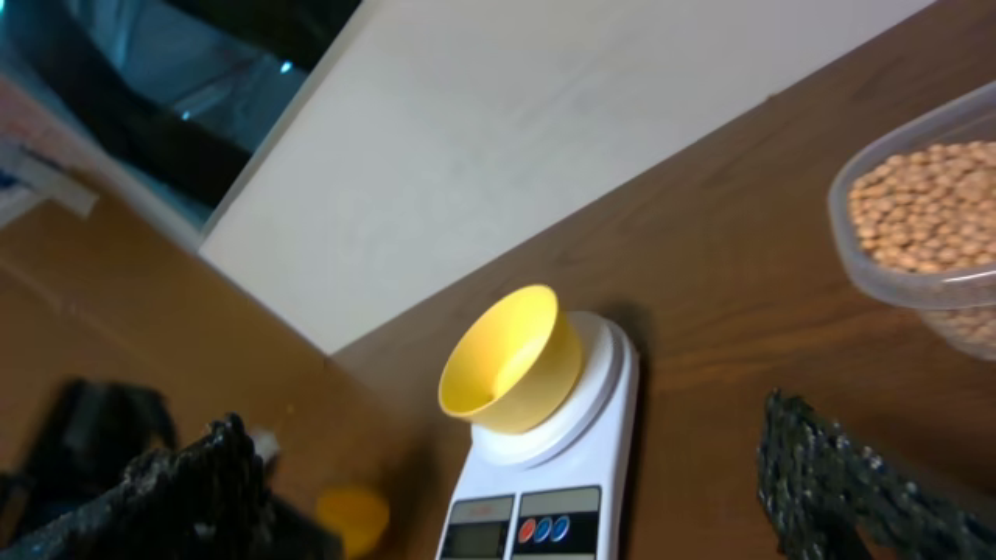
fingers-to-white scale at [537, 495] vertical offset, gripper frame = Down by 196mm
left or right from the fingertips to the yellow scoop at [537, 372] = Right
the white scale at [537, 495] depth along approach from the gripper tips = 169mm
side shift to align with the white scale at [537, 495] = Right by 28mm
